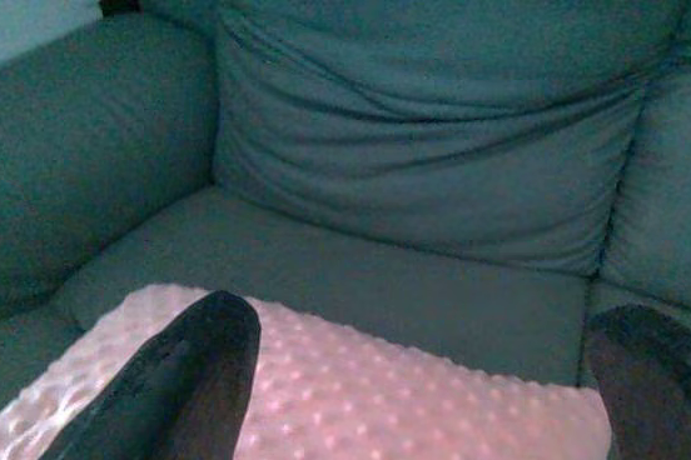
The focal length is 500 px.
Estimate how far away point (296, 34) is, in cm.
53.0
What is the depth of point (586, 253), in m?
0.558
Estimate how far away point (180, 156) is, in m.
0.636
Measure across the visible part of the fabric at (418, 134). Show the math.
True span: about 48.3 cm
Opposite edges: (219, 133), (630, 137)
Span in the image = sqrt((630 - 219)^2 + (137 - 133)^2) = 411 px
